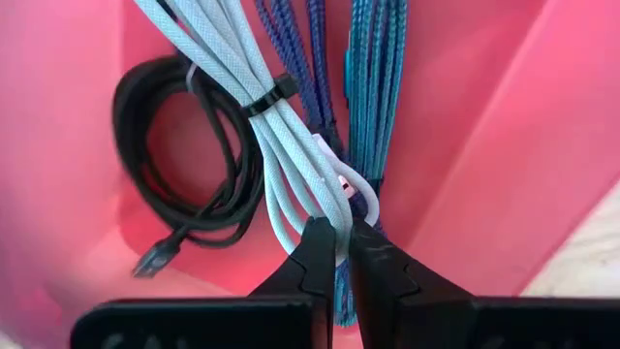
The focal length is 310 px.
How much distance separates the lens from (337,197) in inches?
3.81

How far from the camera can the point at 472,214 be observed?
14.9cm

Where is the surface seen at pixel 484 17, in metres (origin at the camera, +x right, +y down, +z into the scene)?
(0.065, -0.060, 0.117)

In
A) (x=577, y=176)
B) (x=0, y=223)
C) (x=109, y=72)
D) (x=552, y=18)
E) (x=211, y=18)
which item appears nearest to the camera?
(x=211, y=18)

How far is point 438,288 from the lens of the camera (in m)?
0.060

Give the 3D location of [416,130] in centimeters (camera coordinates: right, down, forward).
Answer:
(4.6, -2.1, 13.9)

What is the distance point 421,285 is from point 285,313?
37 millimetres

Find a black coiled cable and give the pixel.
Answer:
(179, 165)

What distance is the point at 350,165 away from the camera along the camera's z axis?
0.436 feet

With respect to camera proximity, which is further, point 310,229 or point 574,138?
point 574,138

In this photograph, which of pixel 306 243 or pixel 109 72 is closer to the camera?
pixel 306 243

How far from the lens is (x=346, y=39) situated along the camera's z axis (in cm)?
12.5

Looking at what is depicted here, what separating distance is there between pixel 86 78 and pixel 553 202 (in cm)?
23.3

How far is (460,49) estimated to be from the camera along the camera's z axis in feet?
0.402

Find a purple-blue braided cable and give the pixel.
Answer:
[295,48]

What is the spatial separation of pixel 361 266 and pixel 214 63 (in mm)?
65

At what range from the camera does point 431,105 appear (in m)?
0.133

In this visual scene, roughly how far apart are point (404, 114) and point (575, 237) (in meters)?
0.098

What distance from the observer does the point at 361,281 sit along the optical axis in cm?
7.9
